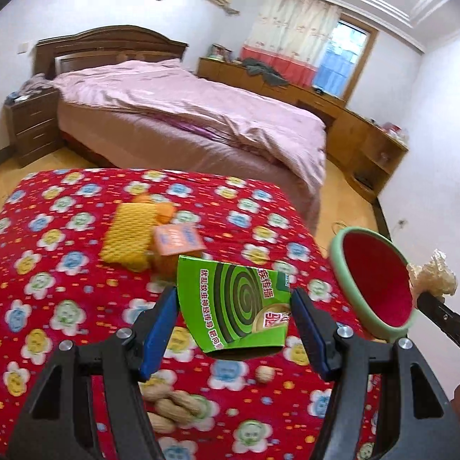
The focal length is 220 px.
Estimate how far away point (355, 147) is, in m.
2.43
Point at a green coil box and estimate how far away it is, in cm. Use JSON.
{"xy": [235, 309], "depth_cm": 10.7}
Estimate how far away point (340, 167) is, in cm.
266.7
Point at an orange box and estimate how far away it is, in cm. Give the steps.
Position in the image: (174, 240)
Endpoints: (154, 252), (205, 249)
Apparent size = sqrt((205 - 154)^2 + (252 - 249)^2) = 51 px
True size ≈ 5.4 cm
Depth = focal length * true size / apparent size = 220 * 5.4 / 51 = 23.3 cm
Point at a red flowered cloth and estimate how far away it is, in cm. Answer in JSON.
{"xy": [68, 205], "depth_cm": 26.2}
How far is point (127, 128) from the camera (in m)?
0.91
